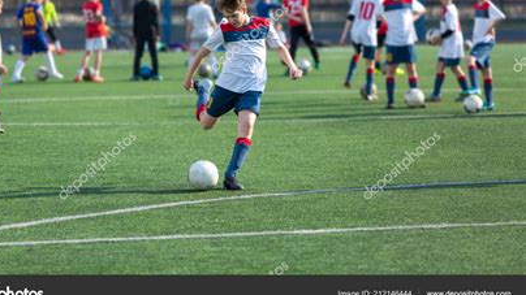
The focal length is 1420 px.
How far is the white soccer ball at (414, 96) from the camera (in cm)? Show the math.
Edge pixels: (404, 98), (425, 98)
True size: about 32.8 cm
Size in the image = 425 - 404 = 21 px
Depth = focal length * true size / size in the image = 1420 * 32.8 / 21 = 2217.9 cm
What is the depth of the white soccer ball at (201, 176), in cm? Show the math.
Edge pixels: (187, 174), (219, 174)
True size: about 28.8 cm
Size in the image = 219 - 187 = 32 px
Depth = focal length * true size / size in the image = 1420 * 28.8 / 32 = 1278.0 cm
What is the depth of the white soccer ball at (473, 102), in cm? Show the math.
Edge pixels: (462, 104), (483, 104)
True size: about 30.2 cm
Size in the image = 483 - 462 = 21 px
Depth = focal length * true size / size in the image = 1420 * 30.2 / 21 = 2042.1 cm
